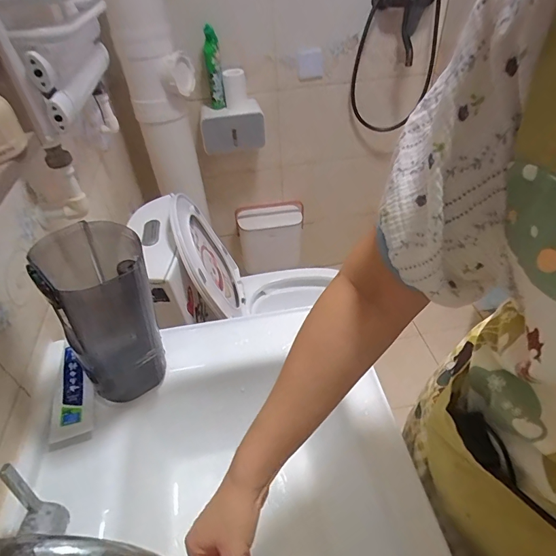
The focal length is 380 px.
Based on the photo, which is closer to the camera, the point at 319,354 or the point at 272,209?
the point at 319,354

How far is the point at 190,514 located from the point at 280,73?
4.255ft

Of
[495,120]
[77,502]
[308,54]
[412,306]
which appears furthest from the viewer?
[308,54]

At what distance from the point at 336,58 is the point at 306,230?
68.7cm

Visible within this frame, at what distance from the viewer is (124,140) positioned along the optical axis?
3.848 feet

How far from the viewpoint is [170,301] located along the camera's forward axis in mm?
915

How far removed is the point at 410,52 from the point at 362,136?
444 millimetres

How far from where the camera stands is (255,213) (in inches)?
62.70

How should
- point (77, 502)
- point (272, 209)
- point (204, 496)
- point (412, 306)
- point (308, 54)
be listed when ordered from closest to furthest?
point (412, 306) → point (77, 502) → point (204, 496) → point (308, 54) → point (272, 209)

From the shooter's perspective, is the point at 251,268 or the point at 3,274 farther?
the point at 251,268

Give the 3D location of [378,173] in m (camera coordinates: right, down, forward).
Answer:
(0.474, -0.493, 1.815)

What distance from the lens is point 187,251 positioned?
99.1cm

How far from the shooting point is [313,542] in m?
0.499

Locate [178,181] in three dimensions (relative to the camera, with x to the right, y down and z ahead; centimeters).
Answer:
(-37.9, -36.9, 146.1)

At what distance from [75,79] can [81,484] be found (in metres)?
0.628

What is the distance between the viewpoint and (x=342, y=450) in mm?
526

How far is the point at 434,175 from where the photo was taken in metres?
0.253

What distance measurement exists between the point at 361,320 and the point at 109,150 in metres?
1.026

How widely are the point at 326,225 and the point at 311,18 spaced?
32.75 inches

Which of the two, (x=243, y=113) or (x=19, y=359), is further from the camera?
(x=243, y=113)

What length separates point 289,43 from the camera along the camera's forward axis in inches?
51.07

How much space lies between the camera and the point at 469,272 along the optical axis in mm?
307

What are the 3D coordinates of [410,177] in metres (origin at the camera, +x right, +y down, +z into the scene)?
(0.101, -0.077, 0.293)
